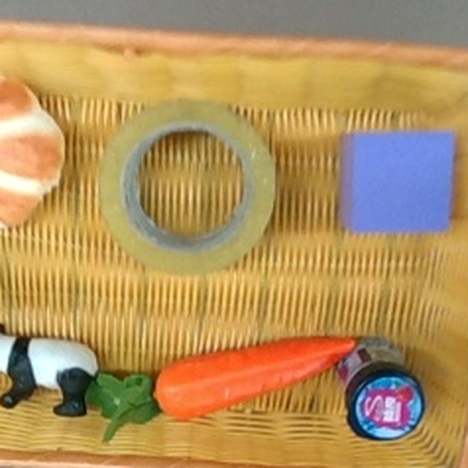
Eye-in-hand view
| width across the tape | 11 centimetres. |
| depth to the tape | 49 centimetres. |
